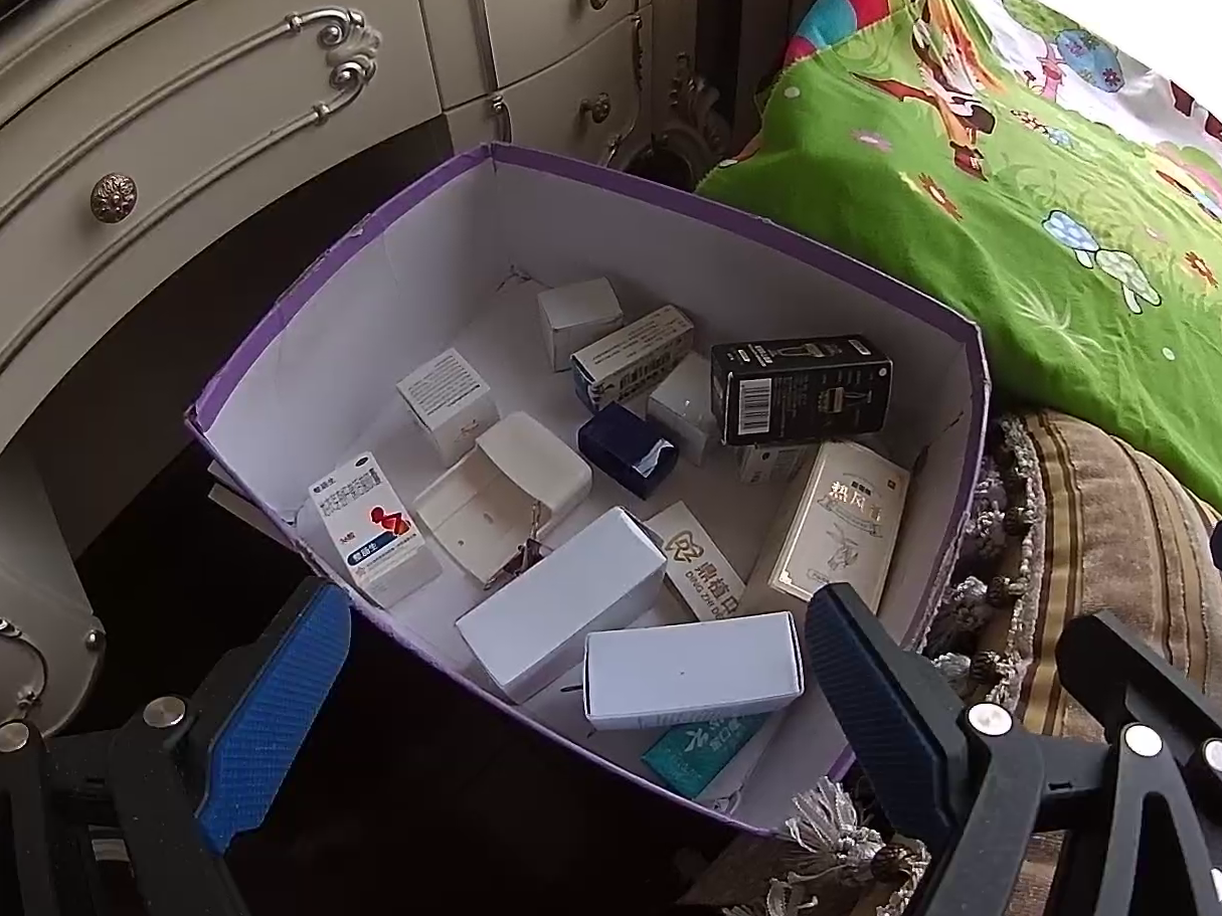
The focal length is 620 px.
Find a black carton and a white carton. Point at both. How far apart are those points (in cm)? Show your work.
Black carton: at (783, 390), depth ~ 26.9 cm
White carton: at (604, 576), depth ~ 24.6 cm
Gap in the image plane ~ 11.2 cm
Depth gap = 26.9 - 24.6 = 2.3 cm
Straight-line distance = sqrt(gap in the image plane**2 + depth gap**2) = sqrt(11.2**2 + 2.3**2) = 11.4 cm
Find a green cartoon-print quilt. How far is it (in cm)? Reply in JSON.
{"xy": [950, 132], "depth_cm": 35.7}
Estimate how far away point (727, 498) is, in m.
0.33
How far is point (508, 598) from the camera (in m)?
0.24
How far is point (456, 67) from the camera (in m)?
0.37
